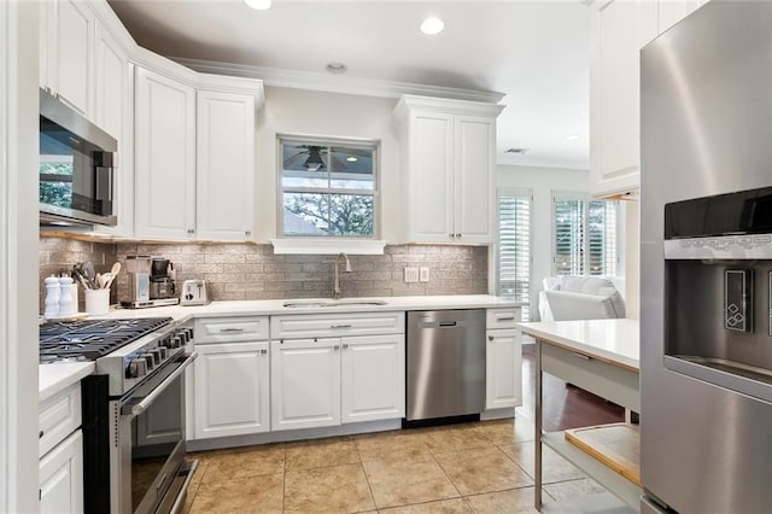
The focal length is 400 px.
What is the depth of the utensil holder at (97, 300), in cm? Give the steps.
Edges: (97, 288), (97, 315)
True size ≈ 15.1 cm
Apparent size = 315 − 288 = 27 px
Depth = focal length × true size / apparent size = 400 × 15.1 / 27 = 223.7 cm
